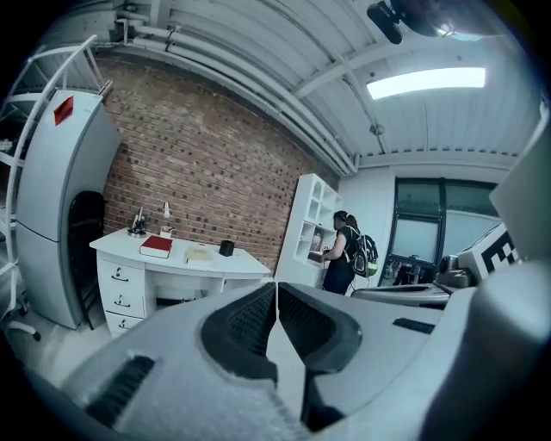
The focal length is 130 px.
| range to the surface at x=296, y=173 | 1.87 metres |
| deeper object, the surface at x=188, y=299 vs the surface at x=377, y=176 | the surface at x=377, y=176 |
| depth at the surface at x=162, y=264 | 0.55 metres |
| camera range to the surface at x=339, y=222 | 1.38 metres |
